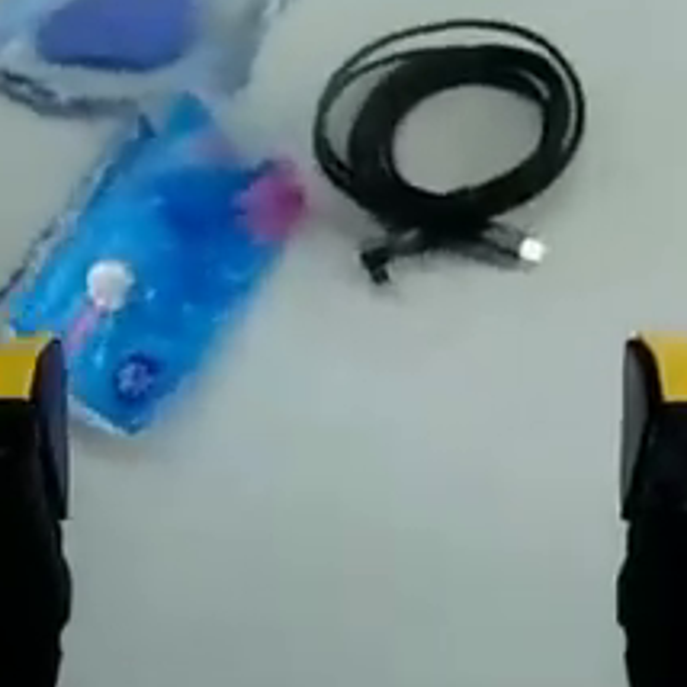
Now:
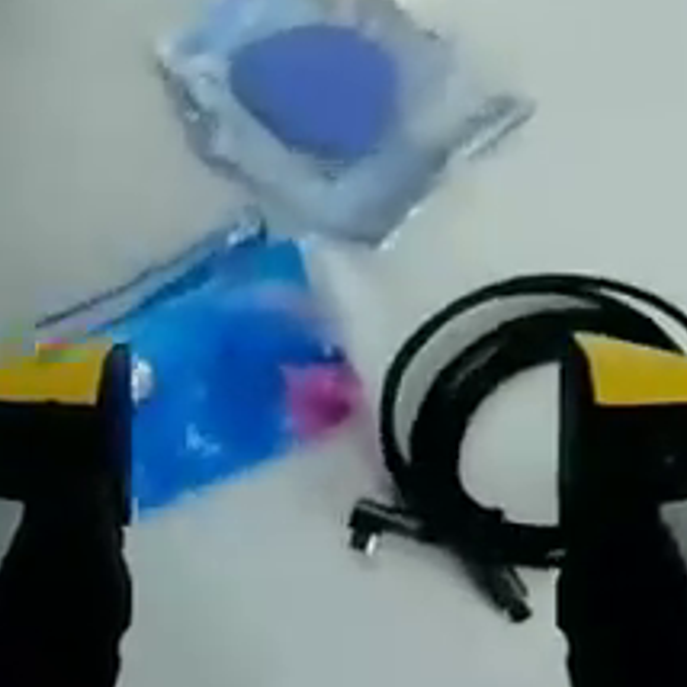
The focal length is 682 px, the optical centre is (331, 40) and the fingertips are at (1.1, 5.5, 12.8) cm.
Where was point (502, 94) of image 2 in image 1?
out of view
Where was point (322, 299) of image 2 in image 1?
[231, 130]
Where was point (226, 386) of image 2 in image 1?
[194, 237]
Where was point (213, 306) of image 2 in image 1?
[146, 185]
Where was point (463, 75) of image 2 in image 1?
out of view
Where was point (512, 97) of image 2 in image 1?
out of view
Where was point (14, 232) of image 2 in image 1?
out of view
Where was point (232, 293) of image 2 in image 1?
[156, 165]
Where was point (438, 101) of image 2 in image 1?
out of view
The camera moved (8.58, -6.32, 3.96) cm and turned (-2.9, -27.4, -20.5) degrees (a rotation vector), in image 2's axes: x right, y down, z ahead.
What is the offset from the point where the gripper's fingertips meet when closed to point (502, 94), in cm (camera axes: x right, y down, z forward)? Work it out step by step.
Match in image 1: out of view, so can't triangulate
Depth by eye ≈ 30.6 cm
Right of the camera ≈ 7.9 cm
Down from the camera ≈ 2.5 cm
From the fingertips = (right, down, depth) - fingertips = (7.9, 2.5, 30.6) - (1.1, 5.5, 12.8) = (6.8, -3.0, 17.8) cm
Between the fingers? no
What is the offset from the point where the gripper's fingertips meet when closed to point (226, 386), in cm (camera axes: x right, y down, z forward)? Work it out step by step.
Match in image 1: (194, 237)
Lens distortion: significant, but it mostly cancels in the depth
With the camera's turn undone = (194, 237) rotated by (2.9, 27.4, 20.5) degrees = (465, 199)
Shift in x = 465 - 226 = 239 px
Pixels from centre = 465 - 331 = 134 px
Depth = (focal length * move right - pixels from centre * move ahead) / shift = (682 * 8.58 - 134 * 3.96) / 239 = (5851.56 - 530.64) / 239 = 5320.92 / 239 = 22.3 cm
Right of the camera ≈ -3.8 cm
Down from the camera ≈ 12.6 cm
From the fingertips = (right, down, depth) - fingertips = (-3.8, 12.6, 22.3) - (1.1, 5.5, 12.8) = (-4.9, 7.1, 9.5) cm
Between the fingers? no
